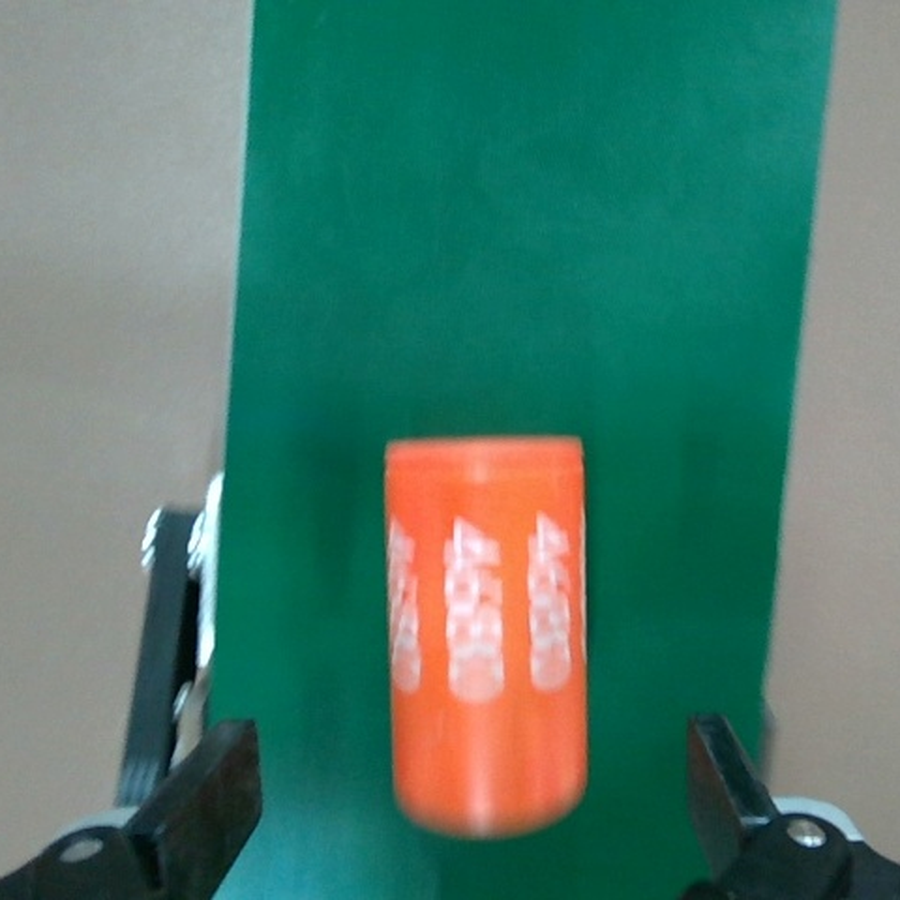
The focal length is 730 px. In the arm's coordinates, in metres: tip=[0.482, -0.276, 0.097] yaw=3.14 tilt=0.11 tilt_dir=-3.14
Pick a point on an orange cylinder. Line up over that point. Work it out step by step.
Orange cylinder: pixel (486, 510)
Spot straight below the gripper: (477, 732)
Offset right in the picture ~ 0.003 m
Offset up in the picture ~ 0.052 m
Picture right, in the arm's axes = (cos(yaw), sin(yaw)) = (cos(3.14), sin(3.14)) = (-1.000, 0.002)
Picture up, in the arm's axes = (-sin(yaw), cos(yaw)) = (-0.002, -1.000)
Move = offset right * picture right + offset up * picture up = 0.003 * (-1.000, 0.002) + 0.052 * (-0.002, -1.000) = (-0.003, -0.052) m
Goal = tip + move = (0.482, -0.276) + (-0.003, -0.052) = (0.479, -0.328) m
Distance to move = sqrt((-0.003)**2 + (-0.052)**2) = 0.052 m
Already lined up (within 0.02 m)? 0.052 >= 0.02, so no
